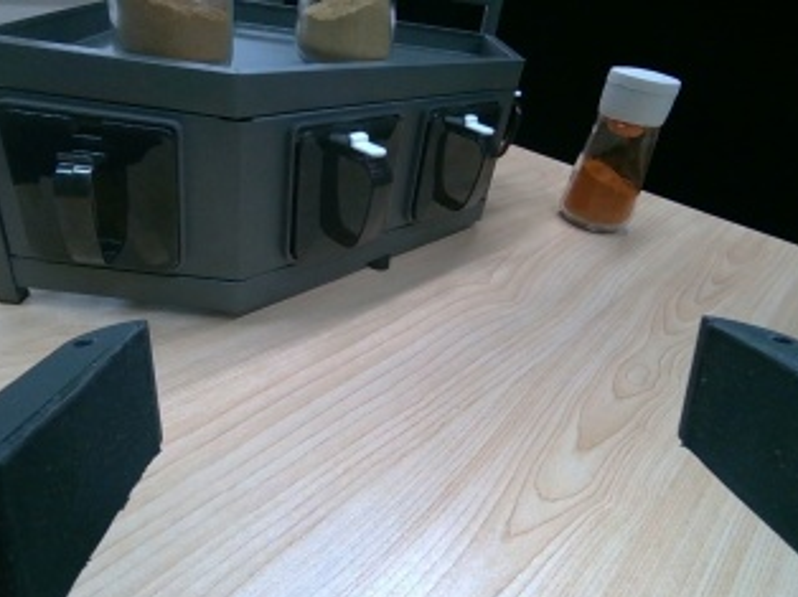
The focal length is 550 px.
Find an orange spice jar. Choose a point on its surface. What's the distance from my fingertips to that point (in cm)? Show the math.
Where the fingertips would meet: pixel (406, 342), depth: about 11.4 cm
Orange spice jar: pixel (641, 92), depth: about 51.4 cm
Forward = object depth - fingertip depth = 51.4 - 11.4 = 40.0 cm
Right of the fingertips: about 25.5 cm
Down from the fingertips: about -20.7 cm
Straight-line distance = sqrt(forward^2 + right^2 + down^2) = sqrt(40.0^2 + 25.5^2 + (-20.7)^2) = 51.8 cm
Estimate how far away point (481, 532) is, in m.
0.25
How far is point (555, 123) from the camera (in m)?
1.02
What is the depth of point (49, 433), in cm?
6.5
